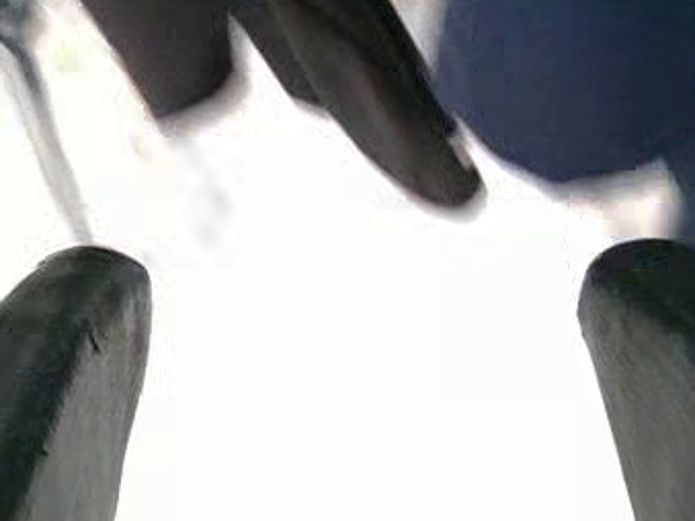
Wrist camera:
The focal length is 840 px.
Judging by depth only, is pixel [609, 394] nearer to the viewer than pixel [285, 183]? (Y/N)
Y
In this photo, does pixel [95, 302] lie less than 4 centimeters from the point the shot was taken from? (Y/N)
N
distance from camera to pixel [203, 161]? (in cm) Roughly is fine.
86 centimeters
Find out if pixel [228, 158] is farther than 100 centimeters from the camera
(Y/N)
N
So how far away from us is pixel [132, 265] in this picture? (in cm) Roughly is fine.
9 centimeters
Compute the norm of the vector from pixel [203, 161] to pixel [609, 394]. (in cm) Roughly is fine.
79 centimeters
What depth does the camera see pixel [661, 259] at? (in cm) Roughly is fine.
9 centimeters
